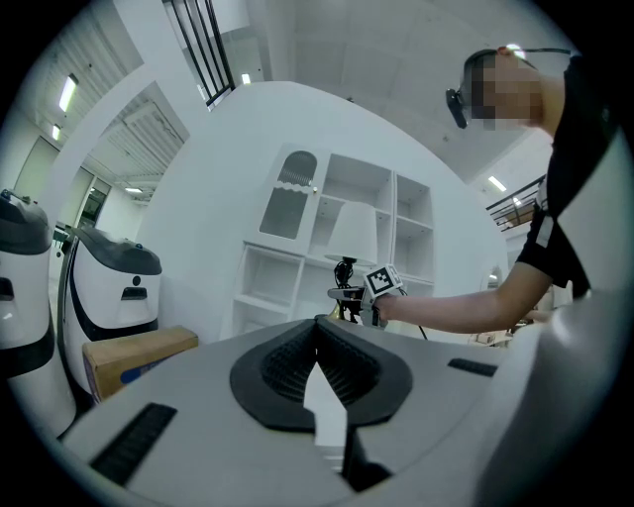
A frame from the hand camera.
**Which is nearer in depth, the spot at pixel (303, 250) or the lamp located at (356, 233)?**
the lamp located at (356, 233)

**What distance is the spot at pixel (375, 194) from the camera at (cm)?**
roughly 104.8cm

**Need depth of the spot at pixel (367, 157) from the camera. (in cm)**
roughly 120.1cm

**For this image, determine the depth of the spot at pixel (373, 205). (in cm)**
roughly 102.7cm

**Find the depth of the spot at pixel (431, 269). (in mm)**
roughly 738mm

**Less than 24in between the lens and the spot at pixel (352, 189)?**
no

